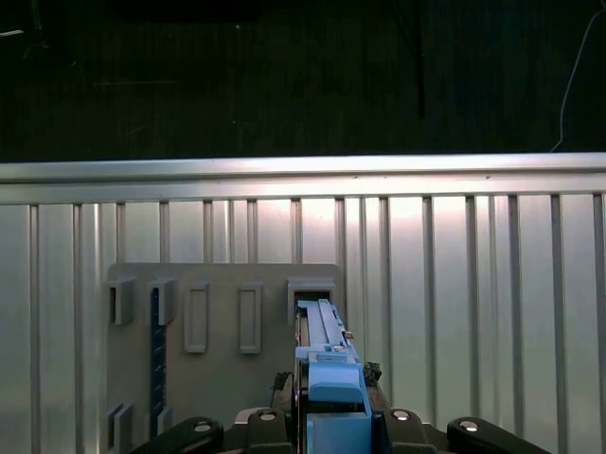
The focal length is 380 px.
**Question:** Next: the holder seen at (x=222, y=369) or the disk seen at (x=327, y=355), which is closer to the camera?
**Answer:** disk

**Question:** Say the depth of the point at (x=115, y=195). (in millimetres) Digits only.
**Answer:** 335

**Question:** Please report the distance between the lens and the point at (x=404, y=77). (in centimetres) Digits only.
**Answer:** 115.8

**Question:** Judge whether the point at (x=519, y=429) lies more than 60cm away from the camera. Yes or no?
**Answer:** No.

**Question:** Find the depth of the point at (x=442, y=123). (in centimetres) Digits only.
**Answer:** 116.0

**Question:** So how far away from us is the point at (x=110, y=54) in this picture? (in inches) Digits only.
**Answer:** 44.7

